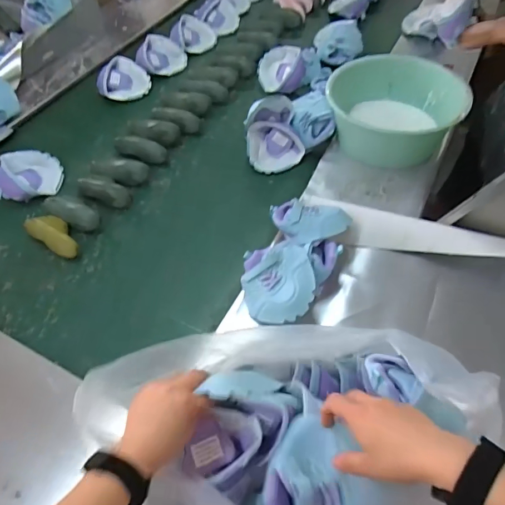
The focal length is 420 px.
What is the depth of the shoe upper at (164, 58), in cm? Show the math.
Endpoints: (135, 58), (187, 58)
True size: about 15.5 cm
Size in pixels = 187 - 135 = 52 px
Distance = focal length * true size / size in pixels = 420 * 15.5 / 52 = 125.2 cm
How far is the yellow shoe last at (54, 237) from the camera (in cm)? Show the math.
Endpoints: (26, 219), (77, 255)
True size: about 12.9 cm
Size in pixels = sqrt((77 - 26)^2 + (255 - 219)^2) = 62 px
Distance = focal length * true size / size in pixels = 420 * 12.9 / 62 = 87.4 cm
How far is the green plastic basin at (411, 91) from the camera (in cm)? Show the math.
Endpoints: (326, 98), (473, 98)
True size: about 34.1 cm
Size in pixels = 473 - 326 = 147 px
Distance = focal length * true size / size in pixels = 420 * 34.1 / 147 = 97.4 cm
